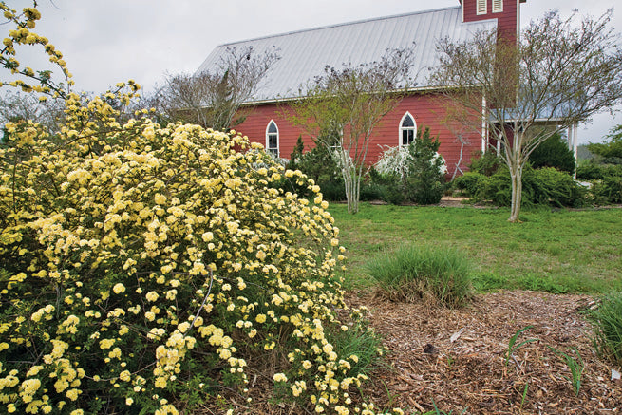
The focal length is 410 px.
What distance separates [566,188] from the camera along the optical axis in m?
10.8

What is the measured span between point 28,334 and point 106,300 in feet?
1.34

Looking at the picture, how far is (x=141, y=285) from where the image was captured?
2.55 metres

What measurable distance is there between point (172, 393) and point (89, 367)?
518mm

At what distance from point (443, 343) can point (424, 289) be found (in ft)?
2.52

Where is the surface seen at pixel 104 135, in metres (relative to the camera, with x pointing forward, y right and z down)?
(3.37, -1.70, -0.59)

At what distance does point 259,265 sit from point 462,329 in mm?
1805

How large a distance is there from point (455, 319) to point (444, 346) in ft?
1.62

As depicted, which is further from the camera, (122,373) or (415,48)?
(415,48)

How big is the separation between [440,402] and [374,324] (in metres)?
0.98

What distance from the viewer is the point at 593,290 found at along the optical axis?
14.5 ft

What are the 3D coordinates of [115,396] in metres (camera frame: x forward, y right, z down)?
(2.03, -0.97, 0.93)

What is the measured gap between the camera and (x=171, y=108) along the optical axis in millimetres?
15547

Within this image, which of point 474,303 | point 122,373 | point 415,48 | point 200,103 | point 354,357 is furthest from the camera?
point 415,48

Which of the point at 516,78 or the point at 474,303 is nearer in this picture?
the point at 474,303

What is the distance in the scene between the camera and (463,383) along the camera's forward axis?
8.43ft

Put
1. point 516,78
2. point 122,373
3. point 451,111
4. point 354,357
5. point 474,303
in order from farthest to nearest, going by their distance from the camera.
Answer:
point 451,111
point 516,78
point 474,303
point 354,357
point 122,373

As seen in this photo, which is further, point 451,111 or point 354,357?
point 451,111

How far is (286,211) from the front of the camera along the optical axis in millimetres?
3270

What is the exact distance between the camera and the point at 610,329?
2.75 m

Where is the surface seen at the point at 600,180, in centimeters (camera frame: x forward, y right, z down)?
(1297, 917, -84)

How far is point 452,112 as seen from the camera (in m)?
11.1

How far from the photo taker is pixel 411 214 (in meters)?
10.2
